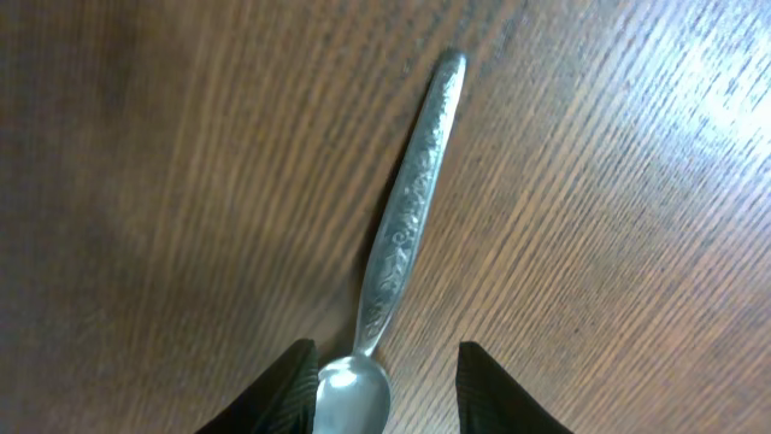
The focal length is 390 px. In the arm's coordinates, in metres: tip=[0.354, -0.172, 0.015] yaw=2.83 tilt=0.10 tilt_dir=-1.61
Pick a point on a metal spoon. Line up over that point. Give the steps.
Metal spoon: pixel (354, 383)
Where the gripper would land: (383, 311)
Gap right in the image ≈ -0.009 m
Gap up in the image ≈ -0.029 m
Image right, in the arm's axes = (cos(yaw), sin(yaw)) = (cos(2.83), sin(2.83)) = (-0.952, 0.307)
Image up, in the arm's axes = (-sin(yaw), cos(yaw)) = (-0.307, -0.952)
Move = gap right · image right + gap up · image up = -0.009 · (-0.952, 0.307) + (-0.029) · (-0.307, -0.952) = (0.017, 0.025) m
Target = tip + move = (0.354, -0.172) + (0.017, 0.025) = (0.371, -0.147) m
Distance to move = √(0.017² + 0.025²) = 0.030 m
Lined up before the move (within 0.02 m)? 0.030 ≥ 0.02, so no
